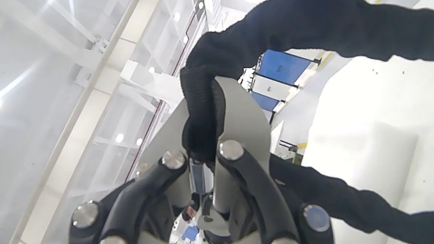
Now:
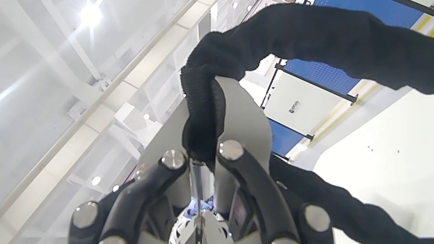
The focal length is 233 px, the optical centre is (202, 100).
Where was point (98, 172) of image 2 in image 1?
[119, 130]
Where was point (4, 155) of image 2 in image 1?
[29, 133]
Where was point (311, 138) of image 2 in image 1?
[318, 62]
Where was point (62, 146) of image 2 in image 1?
[79, 113]
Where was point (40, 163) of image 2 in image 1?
[64, 132]
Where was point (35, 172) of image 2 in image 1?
[62, 141]
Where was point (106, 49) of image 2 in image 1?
[94, 8]
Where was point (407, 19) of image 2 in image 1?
out of view
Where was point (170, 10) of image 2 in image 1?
out of view
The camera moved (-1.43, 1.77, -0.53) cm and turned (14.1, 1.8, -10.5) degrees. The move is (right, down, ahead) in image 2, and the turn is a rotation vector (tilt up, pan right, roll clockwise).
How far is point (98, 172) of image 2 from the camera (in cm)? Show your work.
In image 1: (119, 130)
Lens distortion: small
Without the rotation = (119, 130) rotated by (-14.1, -1.8, 10.5) degrees = (96, 174)
Shift in x = 96 - 98 = -2 px, too small to triangulate
Depth: about 502.4 cm
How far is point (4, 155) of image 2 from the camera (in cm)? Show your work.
In image 1: (29, 133)
Lens distortion: too large to triangulate
Depth: about 355.8 cm
